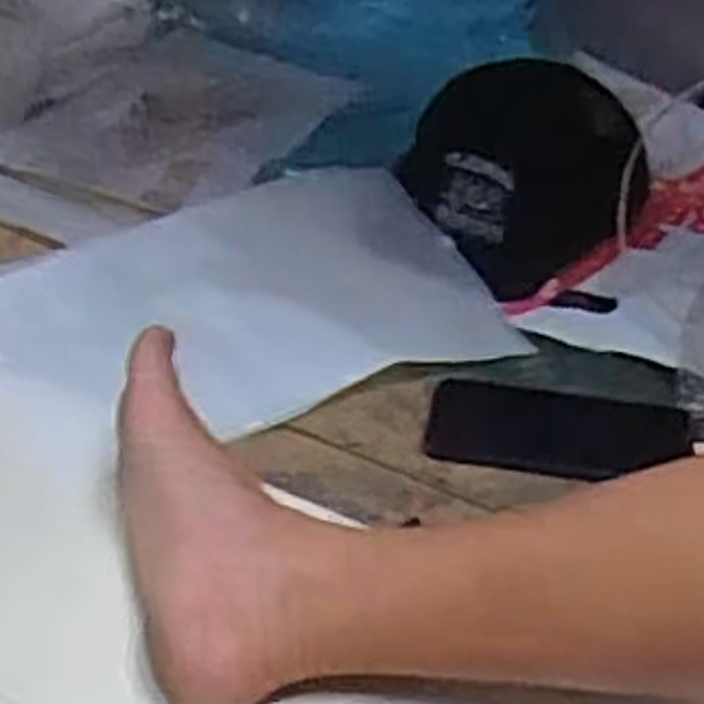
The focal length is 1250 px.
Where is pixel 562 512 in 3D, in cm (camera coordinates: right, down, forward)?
(9.4, 7.1, 55.4)

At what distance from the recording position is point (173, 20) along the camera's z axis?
135.5 centimetres

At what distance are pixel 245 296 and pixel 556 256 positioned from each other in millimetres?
246

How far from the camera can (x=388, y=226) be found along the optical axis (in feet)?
3.08

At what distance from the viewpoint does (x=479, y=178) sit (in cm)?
93.8

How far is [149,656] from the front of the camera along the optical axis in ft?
1.98

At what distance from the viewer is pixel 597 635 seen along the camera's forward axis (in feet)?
1.81

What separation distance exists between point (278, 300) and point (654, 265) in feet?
0.95

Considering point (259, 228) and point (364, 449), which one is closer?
point (364, 449)

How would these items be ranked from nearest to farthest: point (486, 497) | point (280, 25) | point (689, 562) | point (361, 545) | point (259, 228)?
point (689, 562) → point (361, 545) → point (486, 497) → point (259, 228) → point (280, 25)

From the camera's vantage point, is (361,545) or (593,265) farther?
(593,265)

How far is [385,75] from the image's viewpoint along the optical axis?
1.38 m

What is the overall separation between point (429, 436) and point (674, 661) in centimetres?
25.9

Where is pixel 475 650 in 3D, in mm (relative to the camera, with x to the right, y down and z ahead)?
(56, 136, 569)

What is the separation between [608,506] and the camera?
0.54 meters

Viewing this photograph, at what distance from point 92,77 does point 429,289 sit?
1.713ft

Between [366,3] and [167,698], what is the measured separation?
3.002ft

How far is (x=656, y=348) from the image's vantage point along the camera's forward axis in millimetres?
856

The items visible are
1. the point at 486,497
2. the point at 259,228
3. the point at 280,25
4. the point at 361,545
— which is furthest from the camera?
the point at 280,25

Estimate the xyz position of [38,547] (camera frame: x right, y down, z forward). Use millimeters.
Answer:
(-194, 121, 778)

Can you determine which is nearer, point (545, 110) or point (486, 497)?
point (486, 497)

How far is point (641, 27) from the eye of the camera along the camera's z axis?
50.70 inches

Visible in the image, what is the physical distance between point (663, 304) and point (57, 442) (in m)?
0.43
